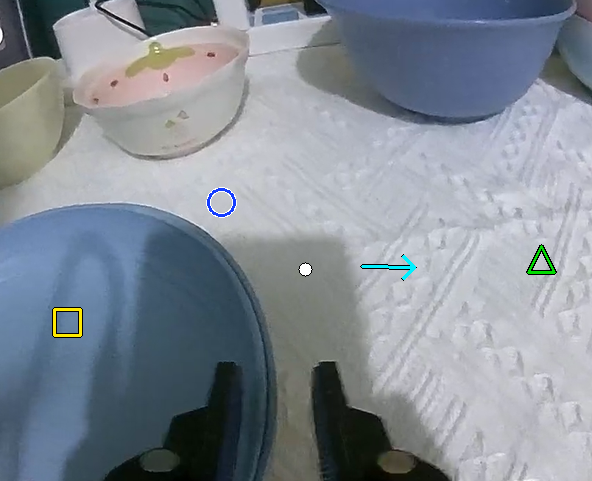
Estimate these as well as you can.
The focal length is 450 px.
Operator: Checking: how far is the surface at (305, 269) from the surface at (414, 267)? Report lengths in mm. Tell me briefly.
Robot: The distance is about 48 mm.
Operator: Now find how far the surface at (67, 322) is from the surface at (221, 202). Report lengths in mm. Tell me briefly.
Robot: 105 mm
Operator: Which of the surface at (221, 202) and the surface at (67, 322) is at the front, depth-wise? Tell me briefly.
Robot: The surface at (67, 322) is closer to the camera.
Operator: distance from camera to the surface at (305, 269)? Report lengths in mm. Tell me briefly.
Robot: Around 203 mm.
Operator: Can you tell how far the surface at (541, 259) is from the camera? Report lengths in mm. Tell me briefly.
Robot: Around 185 mm.
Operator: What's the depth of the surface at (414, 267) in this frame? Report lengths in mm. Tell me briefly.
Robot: It's roughly 194 mm from the lens.
